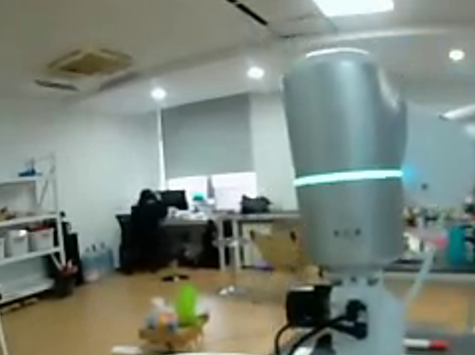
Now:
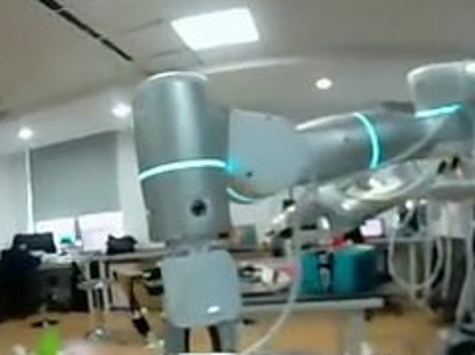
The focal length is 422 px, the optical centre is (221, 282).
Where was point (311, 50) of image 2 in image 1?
[445, 20]
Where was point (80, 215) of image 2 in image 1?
[213, 174]
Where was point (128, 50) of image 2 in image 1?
[263, 15]
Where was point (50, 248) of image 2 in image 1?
[182, 205]
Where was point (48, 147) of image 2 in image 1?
[180, 107]
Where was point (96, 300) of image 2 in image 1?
[228, 258]
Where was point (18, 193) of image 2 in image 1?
[150, 151]
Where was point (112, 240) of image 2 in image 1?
[245, 200]
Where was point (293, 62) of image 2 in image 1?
[427, 32]
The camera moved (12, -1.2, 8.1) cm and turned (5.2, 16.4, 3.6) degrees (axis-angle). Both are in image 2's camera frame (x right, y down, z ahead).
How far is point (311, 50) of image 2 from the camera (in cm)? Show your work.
Same point in image 1: (445, 20)
Lens distortion: too large to triangulate
Depth ≈ 345.5 cm
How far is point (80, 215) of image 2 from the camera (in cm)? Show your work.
Same point in image 1: (213, 174)
Lens distortion: too large to triangulate
Depth ≈ 541.8 cm
